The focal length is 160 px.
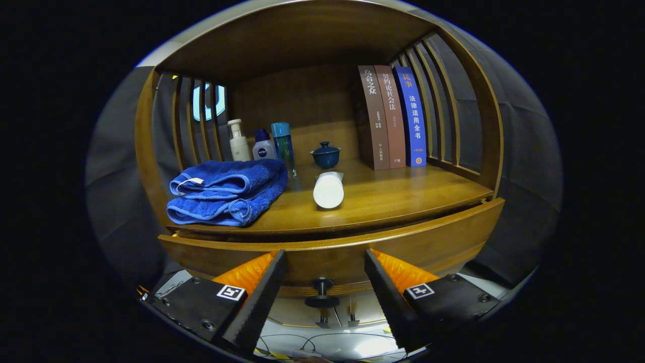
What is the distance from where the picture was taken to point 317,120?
0.439m

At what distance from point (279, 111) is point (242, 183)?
1.141 feet

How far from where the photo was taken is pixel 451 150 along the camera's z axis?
9.88 inches

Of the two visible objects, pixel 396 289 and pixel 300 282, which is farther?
pixel 300 282

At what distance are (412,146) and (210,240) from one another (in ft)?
1.317

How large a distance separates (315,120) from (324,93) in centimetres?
10.0

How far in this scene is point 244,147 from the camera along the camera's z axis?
34.5cm

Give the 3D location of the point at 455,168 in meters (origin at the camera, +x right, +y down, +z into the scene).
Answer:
(0.244, -0.043, 0.240)

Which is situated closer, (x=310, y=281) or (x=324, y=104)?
(x=310, y=281)

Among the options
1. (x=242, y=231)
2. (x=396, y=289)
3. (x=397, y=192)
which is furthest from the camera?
(x=397, y=192)

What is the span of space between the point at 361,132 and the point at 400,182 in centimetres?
21.1

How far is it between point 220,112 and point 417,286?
561mm

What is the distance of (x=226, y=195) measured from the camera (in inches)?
6.98

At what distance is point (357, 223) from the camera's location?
0.516 ft

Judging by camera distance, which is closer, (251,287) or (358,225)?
(251,287)

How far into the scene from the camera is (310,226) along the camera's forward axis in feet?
0.536

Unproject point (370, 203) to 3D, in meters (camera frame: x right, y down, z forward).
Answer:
(0.053, 0.021, 0.194)

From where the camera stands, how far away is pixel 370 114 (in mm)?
285

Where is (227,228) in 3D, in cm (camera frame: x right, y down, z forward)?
(-11.9, 5.6, 16.7)

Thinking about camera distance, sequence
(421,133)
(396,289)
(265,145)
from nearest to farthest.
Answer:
(396,289), (421,133), (265,145)

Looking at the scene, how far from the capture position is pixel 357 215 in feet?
0.563

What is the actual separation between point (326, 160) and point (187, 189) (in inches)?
11.42

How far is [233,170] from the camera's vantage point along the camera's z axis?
233 millimetres
